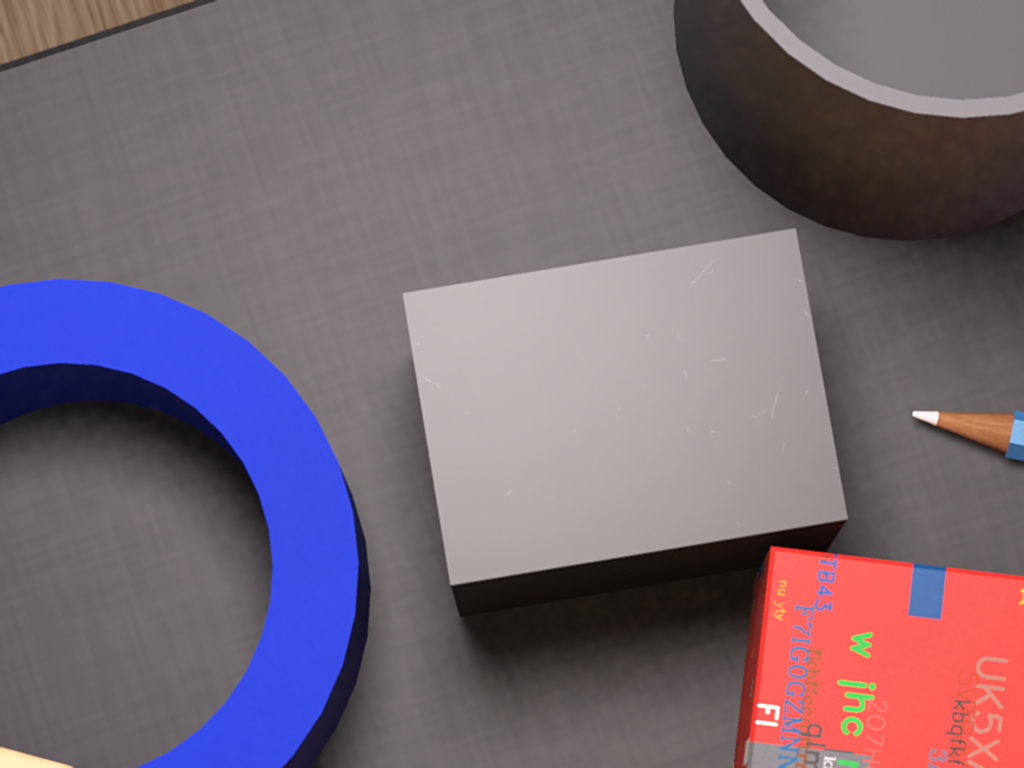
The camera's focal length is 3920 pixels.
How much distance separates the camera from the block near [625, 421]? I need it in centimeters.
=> approx. 69.2 centimeters
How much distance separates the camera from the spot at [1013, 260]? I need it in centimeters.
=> approx. 76.1 centimeters
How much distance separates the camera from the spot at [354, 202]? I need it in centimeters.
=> approx. 76.5 centimeters
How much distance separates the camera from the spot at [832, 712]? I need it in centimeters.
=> approx. 68.7 centimeters
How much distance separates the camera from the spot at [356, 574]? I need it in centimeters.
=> approx. 70.6 centimeters
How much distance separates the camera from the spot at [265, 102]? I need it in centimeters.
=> approx. 76.8 centimeters
